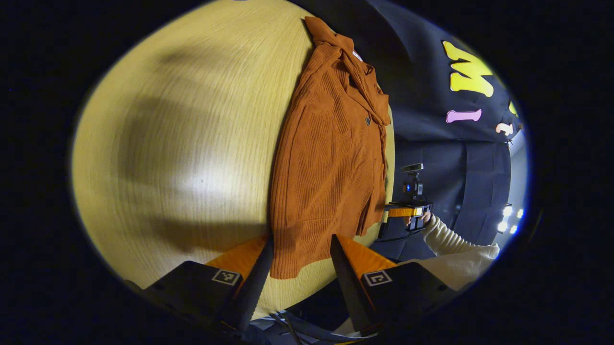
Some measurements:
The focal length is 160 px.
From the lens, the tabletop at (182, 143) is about 8.1 cm away.
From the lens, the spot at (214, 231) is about 10.3 cm away.
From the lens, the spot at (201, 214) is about 9.5 cm away.
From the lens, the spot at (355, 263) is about 8.1 cm away.
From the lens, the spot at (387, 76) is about 42.3 cm away.
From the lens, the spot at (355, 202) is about 26.2 cm away.
